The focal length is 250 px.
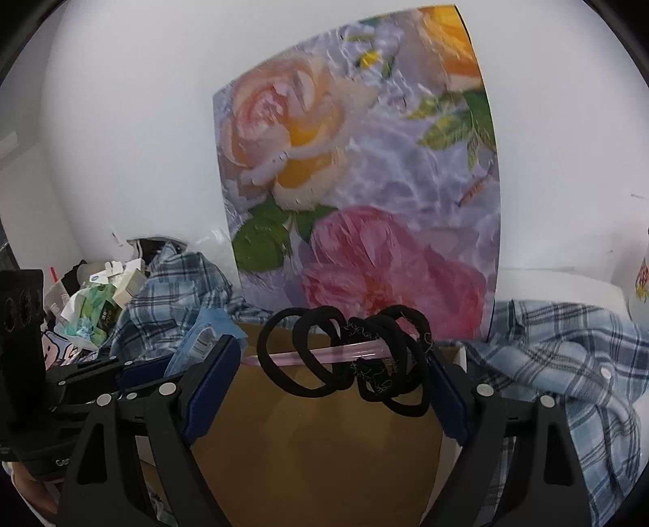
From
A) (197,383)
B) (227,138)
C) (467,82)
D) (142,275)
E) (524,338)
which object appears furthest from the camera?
(142,275)

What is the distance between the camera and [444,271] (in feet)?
0.593

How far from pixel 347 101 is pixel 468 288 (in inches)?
7.11

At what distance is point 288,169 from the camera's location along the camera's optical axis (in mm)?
224

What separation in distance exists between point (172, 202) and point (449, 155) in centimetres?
51.0

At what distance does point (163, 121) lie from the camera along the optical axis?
32.7cm

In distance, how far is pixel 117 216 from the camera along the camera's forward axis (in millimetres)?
634

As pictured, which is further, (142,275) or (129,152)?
(129,152)

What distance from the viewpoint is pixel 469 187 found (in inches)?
5.89

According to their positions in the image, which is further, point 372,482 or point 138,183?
point 138,183

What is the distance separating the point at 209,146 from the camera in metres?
0.325

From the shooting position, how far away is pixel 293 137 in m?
0.210

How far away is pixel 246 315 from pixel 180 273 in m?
0.151

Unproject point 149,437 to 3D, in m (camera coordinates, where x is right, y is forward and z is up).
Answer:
(-0.050, 0.045, -0.047)

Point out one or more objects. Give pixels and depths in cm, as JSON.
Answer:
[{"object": "packet", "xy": [199, 340], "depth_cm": 13.7}]

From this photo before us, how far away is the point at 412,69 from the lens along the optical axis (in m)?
0.135

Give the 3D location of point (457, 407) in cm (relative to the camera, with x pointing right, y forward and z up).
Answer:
(4.4, 6.5, -4.5)

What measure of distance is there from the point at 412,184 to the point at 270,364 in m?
0.156
